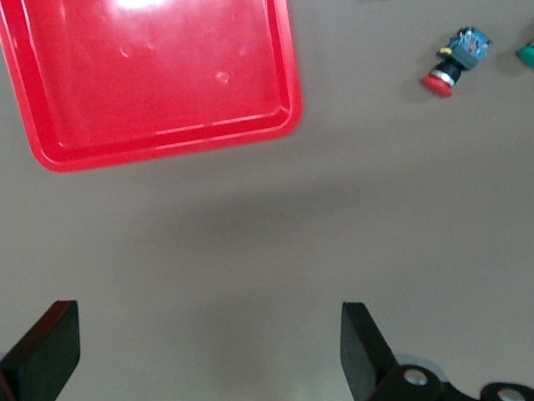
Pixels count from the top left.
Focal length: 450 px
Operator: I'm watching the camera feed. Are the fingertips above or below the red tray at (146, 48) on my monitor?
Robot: Below
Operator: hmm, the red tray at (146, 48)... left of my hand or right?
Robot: Left
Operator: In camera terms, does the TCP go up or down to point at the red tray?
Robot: Up
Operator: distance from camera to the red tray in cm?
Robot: 53.2 cm
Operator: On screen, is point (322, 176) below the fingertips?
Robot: No
